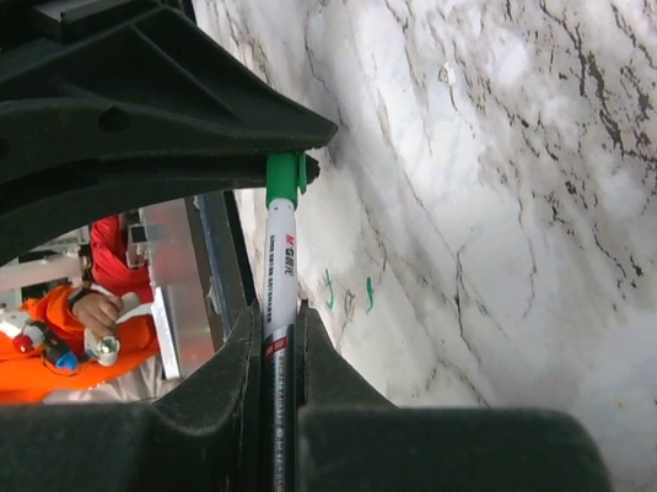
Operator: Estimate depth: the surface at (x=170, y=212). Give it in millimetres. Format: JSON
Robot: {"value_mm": 585}
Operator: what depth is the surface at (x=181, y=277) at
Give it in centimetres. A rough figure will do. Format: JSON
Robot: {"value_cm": 57}
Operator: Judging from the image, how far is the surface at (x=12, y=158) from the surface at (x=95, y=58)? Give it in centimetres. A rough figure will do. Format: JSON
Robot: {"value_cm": 4}
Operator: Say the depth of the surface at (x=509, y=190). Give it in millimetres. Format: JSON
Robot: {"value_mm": 123}
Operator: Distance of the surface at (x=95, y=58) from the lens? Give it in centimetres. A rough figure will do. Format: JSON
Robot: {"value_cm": 15}
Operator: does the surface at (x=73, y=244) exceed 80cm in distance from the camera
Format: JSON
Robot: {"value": true}
